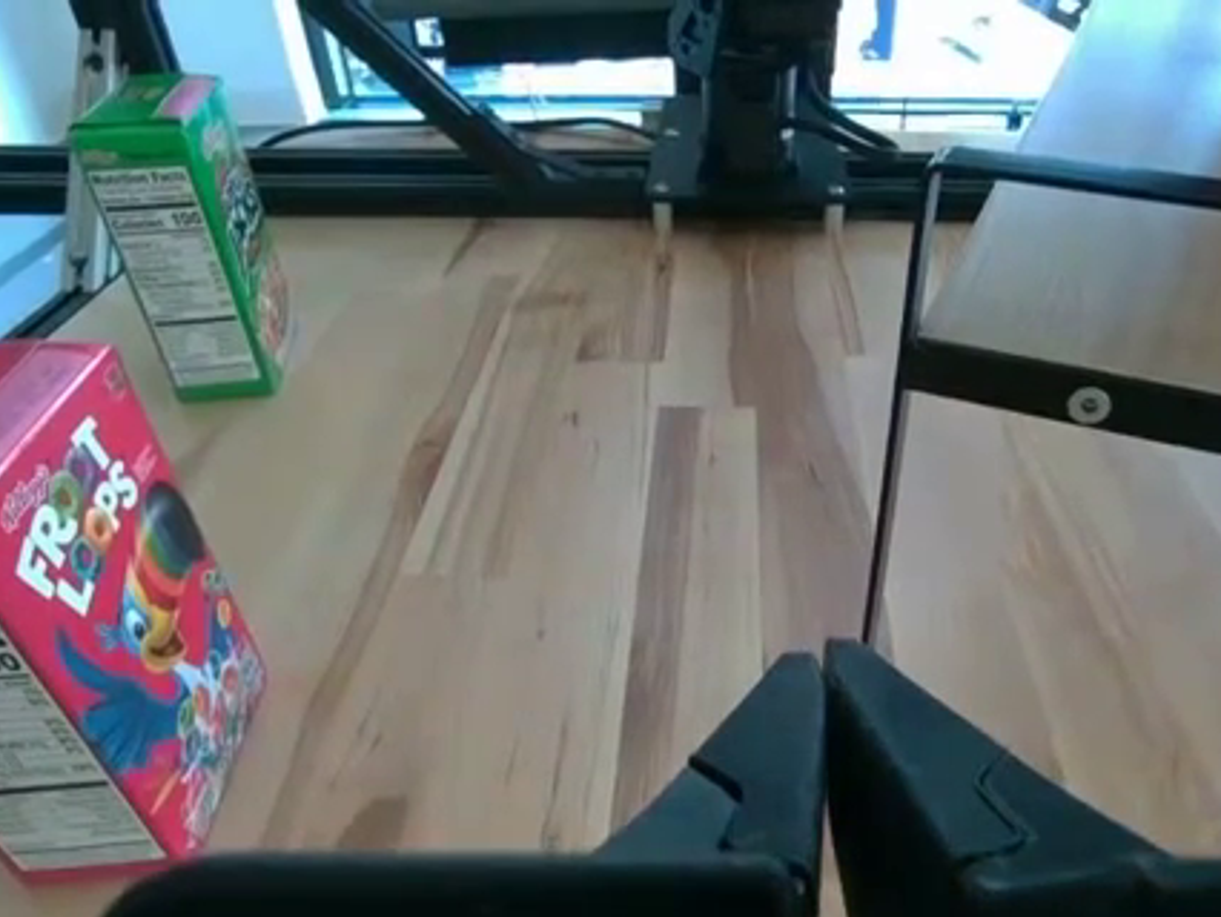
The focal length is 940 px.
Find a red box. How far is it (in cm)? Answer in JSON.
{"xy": [27, 631], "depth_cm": 19.0}
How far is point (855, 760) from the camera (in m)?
0.09
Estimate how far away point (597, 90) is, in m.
0.83
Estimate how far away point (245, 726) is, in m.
0.28
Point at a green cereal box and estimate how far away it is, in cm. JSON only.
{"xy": [156, 141], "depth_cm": 35.3}
